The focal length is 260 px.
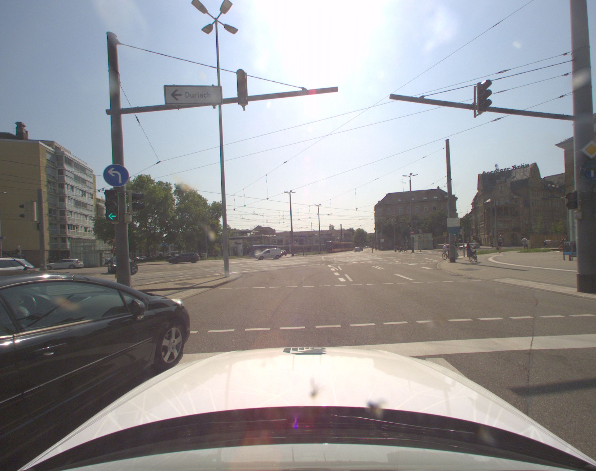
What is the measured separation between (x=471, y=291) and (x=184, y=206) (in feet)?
215

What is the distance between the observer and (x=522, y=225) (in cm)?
7899

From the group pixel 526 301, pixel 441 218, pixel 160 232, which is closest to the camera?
pixel 526 301

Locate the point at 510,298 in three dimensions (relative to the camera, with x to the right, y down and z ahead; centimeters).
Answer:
(620, 182, 745)

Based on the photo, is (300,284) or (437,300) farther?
(300,284)

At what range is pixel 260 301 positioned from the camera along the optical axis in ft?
25.1

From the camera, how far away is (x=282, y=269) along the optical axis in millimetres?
19385

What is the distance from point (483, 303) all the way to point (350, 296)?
3.61 meters

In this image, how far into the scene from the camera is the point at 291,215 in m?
55.7

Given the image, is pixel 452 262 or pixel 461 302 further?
pixel 452 262

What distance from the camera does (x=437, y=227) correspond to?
76462 mm

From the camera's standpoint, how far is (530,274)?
12126 millimetres

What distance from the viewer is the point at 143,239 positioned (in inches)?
2298

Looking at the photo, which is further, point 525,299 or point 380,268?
point 380,268

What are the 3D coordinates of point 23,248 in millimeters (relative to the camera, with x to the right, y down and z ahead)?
(-49090, 2369, 46869)

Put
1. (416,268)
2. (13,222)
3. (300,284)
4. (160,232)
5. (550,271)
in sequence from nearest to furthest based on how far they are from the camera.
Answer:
1. (300,284)
2. (550,271)
3. (416,268)
4. (13,222)
5. (160,232)

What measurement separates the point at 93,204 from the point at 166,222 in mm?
22809

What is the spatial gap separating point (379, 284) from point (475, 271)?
25.7 ft

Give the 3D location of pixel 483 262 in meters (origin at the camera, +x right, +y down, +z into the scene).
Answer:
(13.79, 2.00, 19.09)

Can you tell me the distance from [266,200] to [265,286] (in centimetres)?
1097

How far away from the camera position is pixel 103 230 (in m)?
54.3

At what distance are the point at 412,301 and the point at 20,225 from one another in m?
66.2

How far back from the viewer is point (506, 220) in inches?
3006
